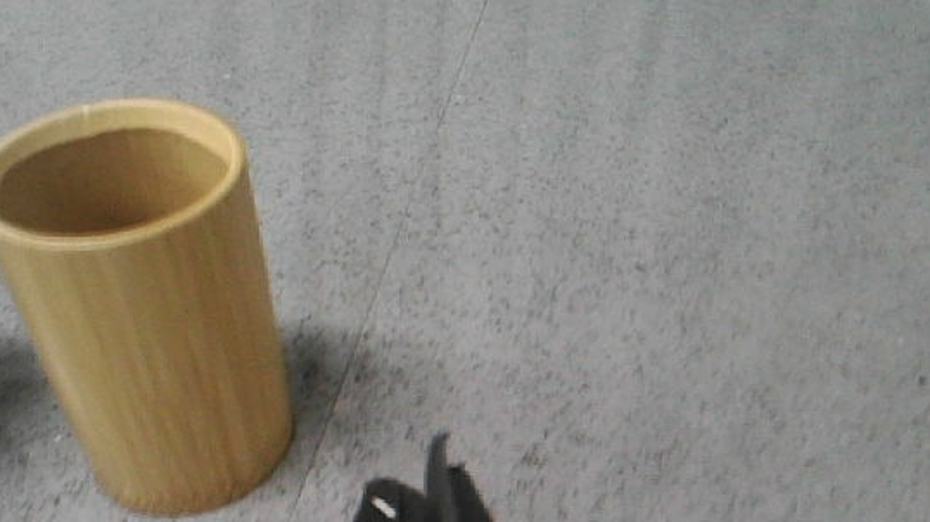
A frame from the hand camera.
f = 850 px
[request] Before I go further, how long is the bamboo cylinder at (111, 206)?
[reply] 147 mm or so.
